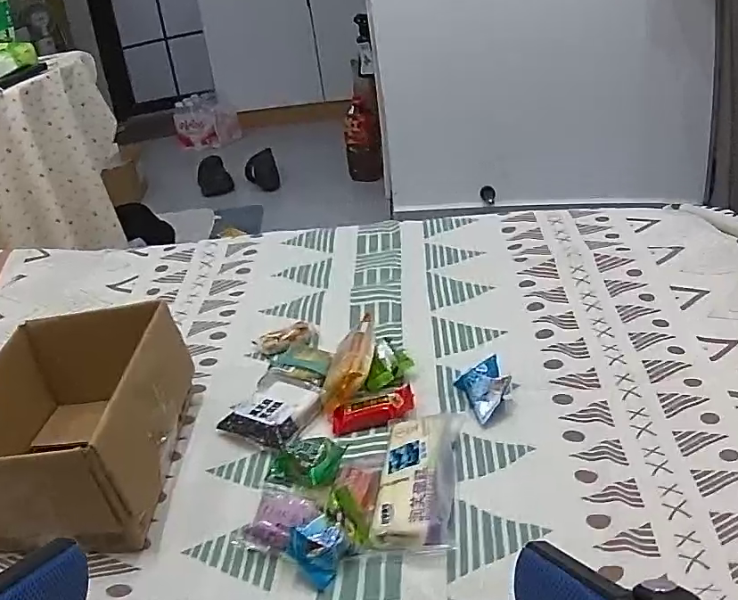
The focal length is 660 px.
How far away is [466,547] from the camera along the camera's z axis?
0.414 metres

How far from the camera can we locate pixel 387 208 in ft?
6.795

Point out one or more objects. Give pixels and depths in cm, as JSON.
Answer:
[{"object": "open cardboard box", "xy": [31, 487], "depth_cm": 38.7}, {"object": "cream packet", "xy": [407, 482], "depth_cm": 44.1}, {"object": "red bar", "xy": [371, 407], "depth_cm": 53.9}]

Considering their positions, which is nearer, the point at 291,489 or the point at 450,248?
the point at 291,489

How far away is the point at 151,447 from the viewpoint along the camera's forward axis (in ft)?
1.512

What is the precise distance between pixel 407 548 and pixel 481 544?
0.050 meters

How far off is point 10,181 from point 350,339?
77.5 cm

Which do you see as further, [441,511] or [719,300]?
[719,300]

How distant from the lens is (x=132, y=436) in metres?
0.435

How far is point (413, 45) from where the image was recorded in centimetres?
163.5

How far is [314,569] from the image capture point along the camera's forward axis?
15.78 inches

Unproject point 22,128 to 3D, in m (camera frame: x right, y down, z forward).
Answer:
(-0.573, -0.307, 0.994)

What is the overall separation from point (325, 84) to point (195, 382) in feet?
8.232

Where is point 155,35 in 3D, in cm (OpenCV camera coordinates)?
(-110.0, -145.4, 325.6)

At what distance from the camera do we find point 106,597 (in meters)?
0.394

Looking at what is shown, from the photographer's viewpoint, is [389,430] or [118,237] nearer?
[389,430]

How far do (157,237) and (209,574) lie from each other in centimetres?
162.7

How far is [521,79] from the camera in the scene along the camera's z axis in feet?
5.467
